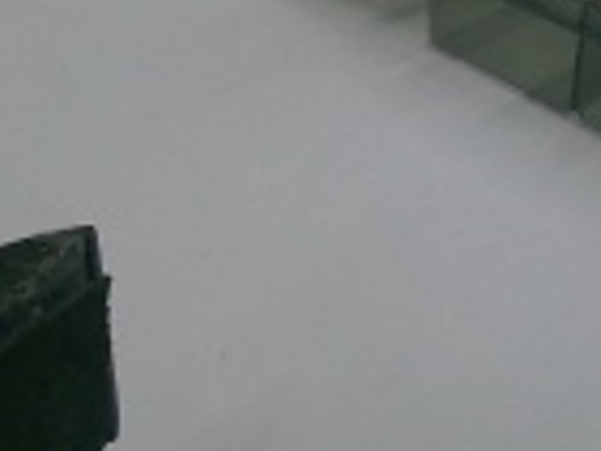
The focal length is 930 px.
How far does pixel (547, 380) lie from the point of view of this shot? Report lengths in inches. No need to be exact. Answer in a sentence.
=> The distance from the camera to pixel (547, 380) is 8 in.
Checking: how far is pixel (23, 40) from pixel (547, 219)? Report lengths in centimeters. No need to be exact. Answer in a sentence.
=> The straight-line distance between pixel (23, 40) and pixel (547, 219) is 19 cm.
